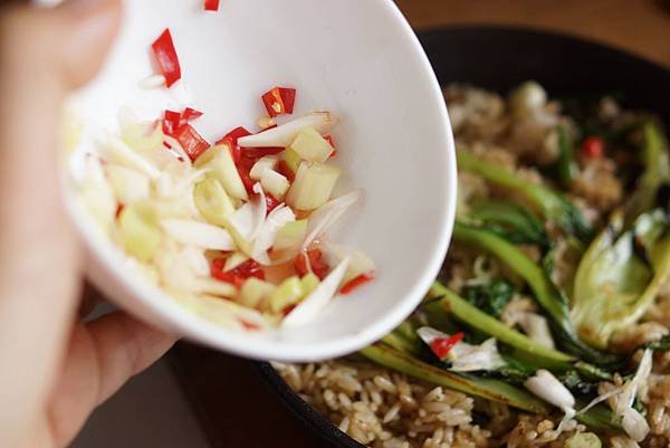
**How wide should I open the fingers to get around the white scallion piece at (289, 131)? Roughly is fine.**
6 millimetres.

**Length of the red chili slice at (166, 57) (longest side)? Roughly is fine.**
16 millimetres.

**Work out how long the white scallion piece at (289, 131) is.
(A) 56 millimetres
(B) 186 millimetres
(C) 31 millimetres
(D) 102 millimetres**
C

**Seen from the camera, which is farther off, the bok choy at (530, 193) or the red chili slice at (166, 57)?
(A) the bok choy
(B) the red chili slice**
A

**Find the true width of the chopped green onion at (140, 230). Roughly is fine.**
11 millimetres.

